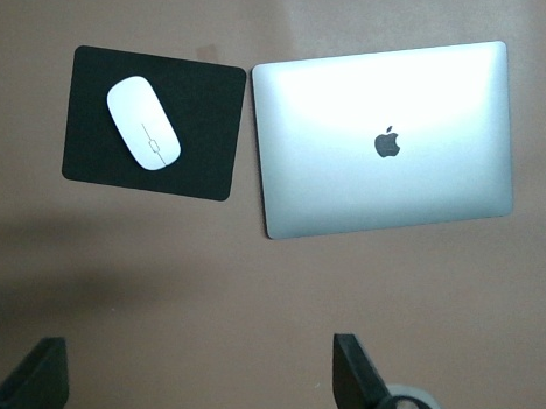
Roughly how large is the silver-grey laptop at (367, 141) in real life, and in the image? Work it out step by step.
True size ≈ 30.3 cm
Opposite edges: (259, 152), (508, 128)
Size in pixels = √((508 − 259)² + (152 − 128)²) = 250 px
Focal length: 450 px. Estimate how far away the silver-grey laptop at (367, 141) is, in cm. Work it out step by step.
Depth = focal length × true size / size in pixels = 450 × 30.3 / 250 = 54.5 cm
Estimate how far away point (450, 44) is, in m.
0.534
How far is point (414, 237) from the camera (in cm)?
55.9
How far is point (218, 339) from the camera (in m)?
0.572
